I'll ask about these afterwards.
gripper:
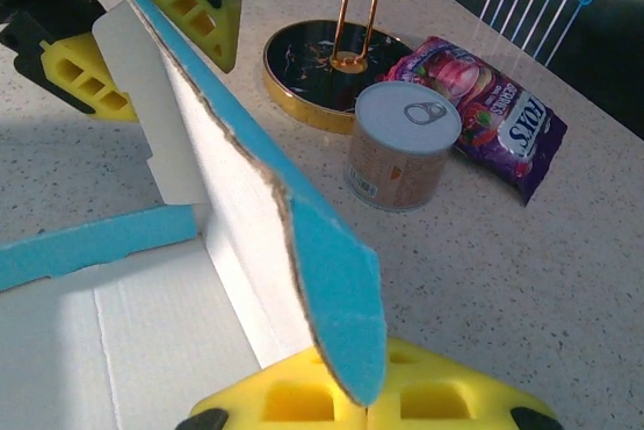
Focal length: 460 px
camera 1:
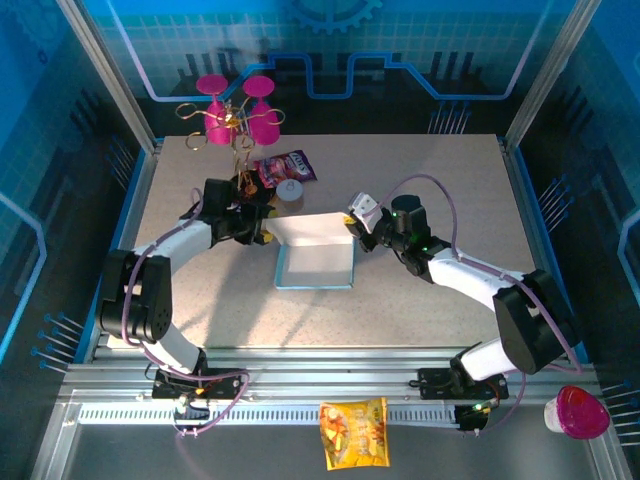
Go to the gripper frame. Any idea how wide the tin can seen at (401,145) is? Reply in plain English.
Around 6.8 centimetres across.

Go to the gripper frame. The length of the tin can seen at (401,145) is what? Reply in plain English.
It's about 9.6 centimetres long.

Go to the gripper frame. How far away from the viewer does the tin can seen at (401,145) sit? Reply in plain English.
Roughly 29.6 centimetres.

